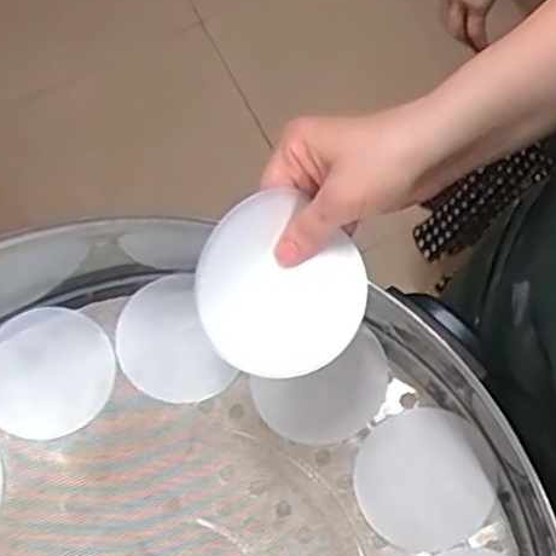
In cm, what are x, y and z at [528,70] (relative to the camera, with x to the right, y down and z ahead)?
(13.3, -11.0, 41.4)

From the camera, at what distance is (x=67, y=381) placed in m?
0.573

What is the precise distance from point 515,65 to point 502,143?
0.041 metres

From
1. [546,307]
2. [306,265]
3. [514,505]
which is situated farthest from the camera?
[514,505]

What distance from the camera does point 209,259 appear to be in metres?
0.416

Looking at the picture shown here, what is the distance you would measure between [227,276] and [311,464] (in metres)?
0.181

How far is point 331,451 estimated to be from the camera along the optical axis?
0.540 m

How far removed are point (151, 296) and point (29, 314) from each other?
3.47 inches

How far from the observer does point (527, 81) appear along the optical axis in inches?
16.34

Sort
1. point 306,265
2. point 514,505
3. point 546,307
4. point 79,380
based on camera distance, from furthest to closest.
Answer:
point 79,380, point 514,505, point 306,265, point 546,307

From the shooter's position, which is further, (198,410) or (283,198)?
(198,410)

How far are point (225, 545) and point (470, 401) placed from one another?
0.195 meters

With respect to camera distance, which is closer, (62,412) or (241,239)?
(241,239)

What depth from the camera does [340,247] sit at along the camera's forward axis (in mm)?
459

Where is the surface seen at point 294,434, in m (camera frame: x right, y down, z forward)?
(0.012, 0.111, 0.547)

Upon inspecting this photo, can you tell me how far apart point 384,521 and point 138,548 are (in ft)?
0.558

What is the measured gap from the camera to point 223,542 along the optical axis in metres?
0.530

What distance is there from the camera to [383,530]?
1.700ft

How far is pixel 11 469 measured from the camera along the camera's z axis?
1.811ft

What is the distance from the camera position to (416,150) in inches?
16.12

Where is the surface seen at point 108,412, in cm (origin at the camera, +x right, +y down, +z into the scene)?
(-12.1, 9.7, 56.9)

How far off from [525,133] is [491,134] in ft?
0.077

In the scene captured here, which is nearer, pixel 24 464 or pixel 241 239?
pixel 241 239
